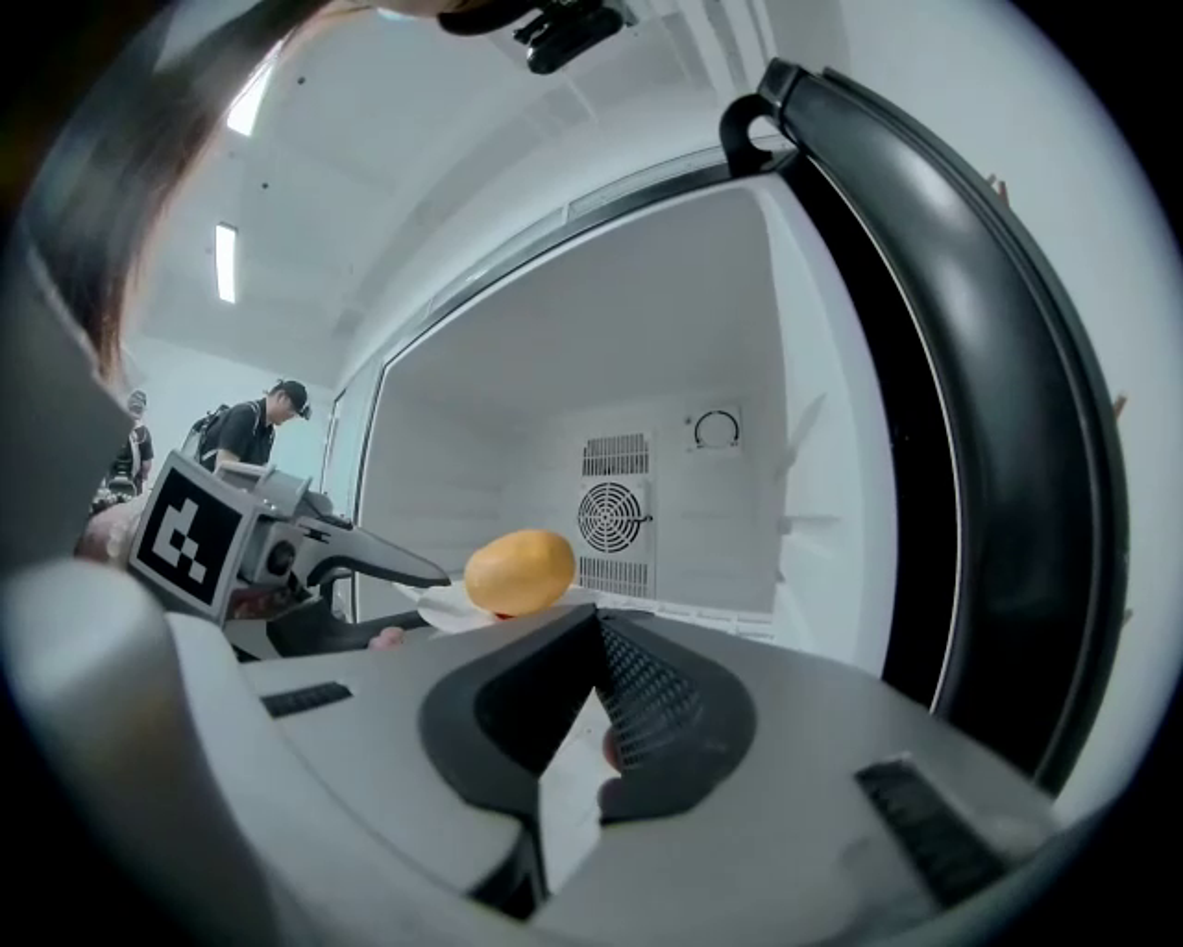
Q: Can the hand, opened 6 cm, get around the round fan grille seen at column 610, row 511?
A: Nope.
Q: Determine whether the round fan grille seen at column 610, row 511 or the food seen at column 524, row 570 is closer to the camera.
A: The food.
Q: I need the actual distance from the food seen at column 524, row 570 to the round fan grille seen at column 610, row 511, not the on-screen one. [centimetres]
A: 15.6 cm.
